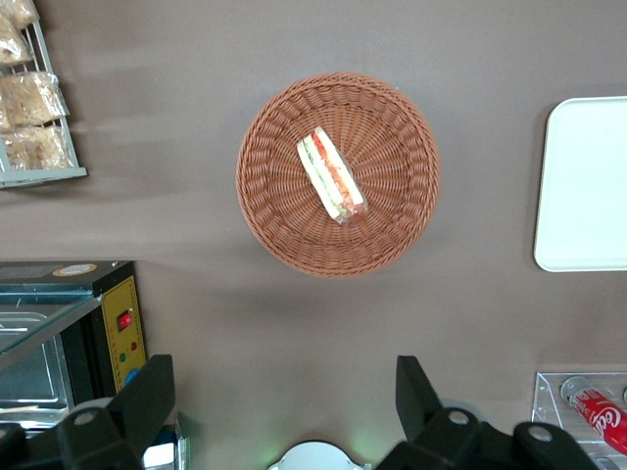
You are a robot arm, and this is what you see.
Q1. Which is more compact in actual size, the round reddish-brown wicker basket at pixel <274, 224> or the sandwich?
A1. The sandwich

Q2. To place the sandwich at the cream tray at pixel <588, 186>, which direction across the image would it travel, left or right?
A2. Right

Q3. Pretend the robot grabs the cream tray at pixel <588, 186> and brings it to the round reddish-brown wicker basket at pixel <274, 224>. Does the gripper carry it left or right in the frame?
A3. Left

